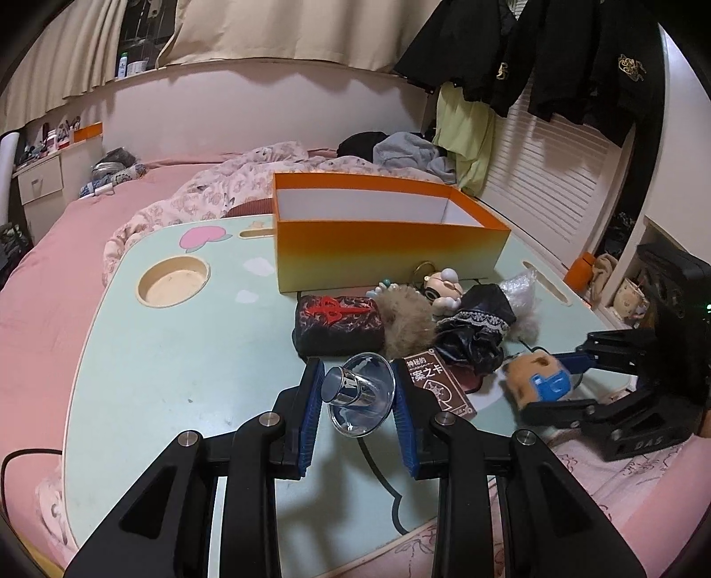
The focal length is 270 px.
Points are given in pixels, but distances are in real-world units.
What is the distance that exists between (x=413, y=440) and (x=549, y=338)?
0.250 m

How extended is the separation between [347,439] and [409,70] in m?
1.486

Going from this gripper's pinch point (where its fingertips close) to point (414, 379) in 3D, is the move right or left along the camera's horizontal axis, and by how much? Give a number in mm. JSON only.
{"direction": "right", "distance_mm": 37}

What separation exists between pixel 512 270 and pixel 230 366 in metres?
0.351

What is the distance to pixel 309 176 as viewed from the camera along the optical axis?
28.5cm

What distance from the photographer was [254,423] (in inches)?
2.89

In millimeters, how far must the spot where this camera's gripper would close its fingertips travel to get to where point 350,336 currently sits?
46

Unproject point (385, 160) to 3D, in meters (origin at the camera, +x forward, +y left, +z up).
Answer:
(1.214, -0.156, 0.672)

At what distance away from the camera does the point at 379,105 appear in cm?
122.8

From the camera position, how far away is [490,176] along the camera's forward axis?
0.963m

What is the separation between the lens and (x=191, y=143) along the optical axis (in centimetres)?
107.2

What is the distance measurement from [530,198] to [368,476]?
103.5 centimetres

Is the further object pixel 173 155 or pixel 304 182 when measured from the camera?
pixel 173 155

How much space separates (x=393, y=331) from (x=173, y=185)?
3.715ft

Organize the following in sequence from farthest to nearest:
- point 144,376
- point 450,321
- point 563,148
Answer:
point 563,148, point 450,321, point 144,376

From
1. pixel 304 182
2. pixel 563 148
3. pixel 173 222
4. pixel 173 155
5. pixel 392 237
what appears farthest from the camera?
pixel 173 155

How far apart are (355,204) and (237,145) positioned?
1247mm

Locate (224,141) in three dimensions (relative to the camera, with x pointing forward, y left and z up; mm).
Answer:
(1132, 671, 810)

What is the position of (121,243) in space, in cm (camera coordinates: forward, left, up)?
(36.7, 43.5, 10.1)

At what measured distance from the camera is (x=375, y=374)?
0.111 metres

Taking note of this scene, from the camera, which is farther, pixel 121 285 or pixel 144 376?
pixel 121 285

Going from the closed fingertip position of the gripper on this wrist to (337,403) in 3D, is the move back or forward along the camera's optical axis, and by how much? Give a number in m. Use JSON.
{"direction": "back", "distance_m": 0.028}

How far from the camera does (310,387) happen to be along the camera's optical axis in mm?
96

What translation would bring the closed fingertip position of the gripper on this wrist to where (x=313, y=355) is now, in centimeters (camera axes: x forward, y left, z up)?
(5.2, 2.8, -0.4)

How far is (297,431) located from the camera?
74 mm

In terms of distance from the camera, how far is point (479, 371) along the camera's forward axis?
0.545ft

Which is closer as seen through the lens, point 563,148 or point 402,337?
point 402,337
